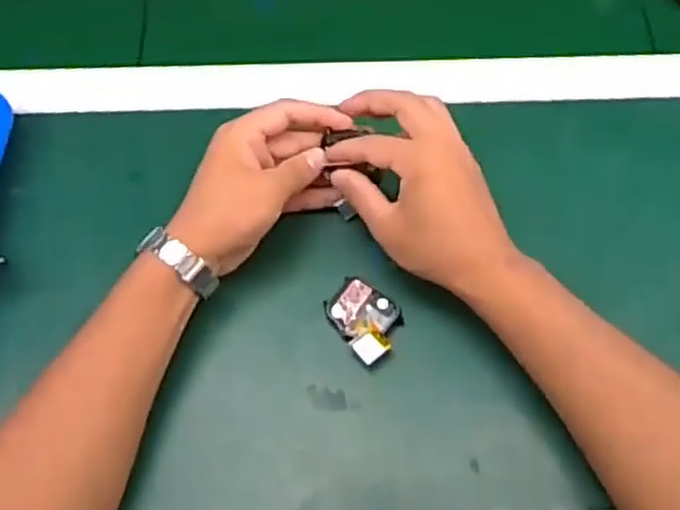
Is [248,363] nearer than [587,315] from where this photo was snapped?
No

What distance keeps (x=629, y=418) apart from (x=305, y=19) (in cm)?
60.5

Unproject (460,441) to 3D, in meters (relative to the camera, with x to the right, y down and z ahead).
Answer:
(0.075, 0.115, 0.449)

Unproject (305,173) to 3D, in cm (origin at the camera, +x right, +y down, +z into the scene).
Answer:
(-2.2, -5.4, 48.3)

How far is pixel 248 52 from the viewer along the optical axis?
82.9 cm

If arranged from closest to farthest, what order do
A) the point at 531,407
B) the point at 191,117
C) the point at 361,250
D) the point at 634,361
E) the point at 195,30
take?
the point at 634,361 < the point at 531,407 < the point at 361,250 < the point at 191,117 < the point at 195,30

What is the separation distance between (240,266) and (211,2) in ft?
1.37

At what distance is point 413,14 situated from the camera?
2.763 feet

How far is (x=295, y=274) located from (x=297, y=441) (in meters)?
0.11

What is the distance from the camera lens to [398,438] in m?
0.46

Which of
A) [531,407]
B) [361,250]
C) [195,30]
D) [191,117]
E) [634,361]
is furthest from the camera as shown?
[195,30]

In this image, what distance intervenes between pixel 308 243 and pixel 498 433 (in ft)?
0.59

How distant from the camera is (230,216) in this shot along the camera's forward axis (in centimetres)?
45.8

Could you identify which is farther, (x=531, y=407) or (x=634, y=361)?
(x=531, y=407)

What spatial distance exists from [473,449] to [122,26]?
55.9cm

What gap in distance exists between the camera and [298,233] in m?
0.51

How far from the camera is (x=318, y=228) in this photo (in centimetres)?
51.5

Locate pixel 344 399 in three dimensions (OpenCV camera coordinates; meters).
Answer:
(0.003, 0.092, 0.467)

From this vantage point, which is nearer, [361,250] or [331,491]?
[331,491]

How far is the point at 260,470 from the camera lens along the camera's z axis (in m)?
0.45

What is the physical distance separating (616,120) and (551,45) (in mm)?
300

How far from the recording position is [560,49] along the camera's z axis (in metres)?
0.82

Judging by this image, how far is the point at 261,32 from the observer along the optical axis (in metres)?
0.82
